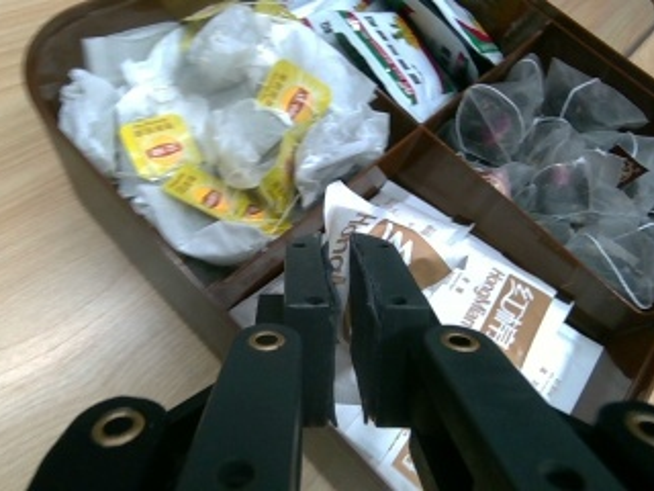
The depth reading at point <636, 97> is 9.9 inches.
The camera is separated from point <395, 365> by 3.1 inches.
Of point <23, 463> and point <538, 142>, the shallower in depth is point <23, 463>.
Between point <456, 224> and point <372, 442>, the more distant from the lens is point <456, 224>.
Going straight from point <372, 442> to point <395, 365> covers 3.6 inches.
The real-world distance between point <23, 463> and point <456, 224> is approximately 8.2 inches.
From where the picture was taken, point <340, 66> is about 8.1 inches away.
